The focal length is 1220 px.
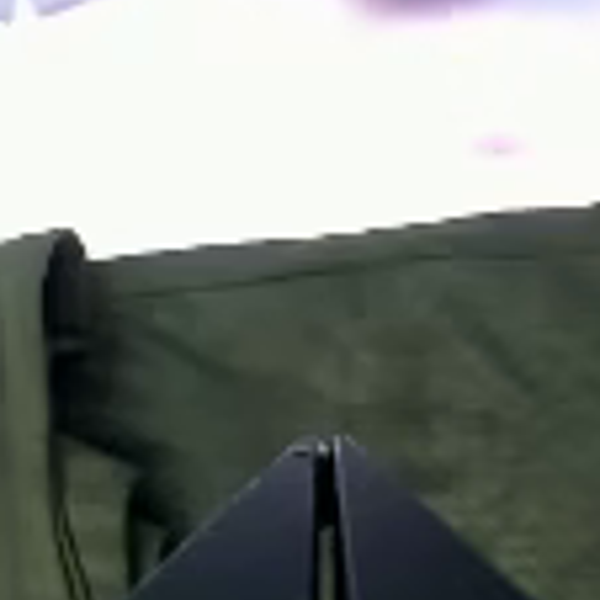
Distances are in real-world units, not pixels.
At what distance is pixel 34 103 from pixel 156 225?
0.078 m

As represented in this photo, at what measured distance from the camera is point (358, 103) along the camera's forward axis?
421 millimetres

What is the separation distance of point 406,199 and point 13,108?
177mm

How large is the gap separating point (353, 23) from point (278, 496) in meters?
0.304

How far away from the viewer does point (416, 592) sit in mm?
118

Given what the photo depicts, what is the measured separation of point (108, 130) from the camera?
47.0 centimetres

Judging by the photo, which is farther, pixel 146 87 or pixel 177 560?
pixel 146 87

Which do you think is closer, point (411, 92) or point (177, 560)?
point (177, 560)

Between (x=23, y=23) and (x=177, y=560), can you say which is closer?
(x=177, y=560)

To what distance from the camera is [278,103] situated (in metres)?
0.435

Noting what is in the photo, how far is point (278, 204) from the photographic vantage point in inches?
17.17

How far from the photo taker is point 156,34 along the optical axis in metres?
0.459

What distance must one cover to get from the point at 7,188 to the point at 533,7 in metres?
0.224

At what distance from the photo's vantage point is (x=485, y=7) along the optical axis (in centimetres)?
40.1

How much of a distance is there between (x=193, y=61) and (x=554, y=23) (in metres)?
0.136

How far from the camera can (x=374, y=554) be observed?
0.127 metres

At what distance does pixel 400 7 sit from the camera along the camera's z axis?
41.4 cm

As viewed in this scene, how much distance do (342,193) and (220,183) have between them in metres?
0.050

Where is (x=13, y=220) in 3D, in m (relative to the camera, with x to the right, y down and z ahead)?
(-0.116, -0.032, 0.493)

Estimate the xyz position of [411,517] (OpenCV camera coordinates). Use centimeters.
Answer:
(1.3, 2.5, 13.8)

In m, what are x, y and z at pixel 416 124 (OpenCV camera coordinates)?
(0.039, -0.059, 0.412)
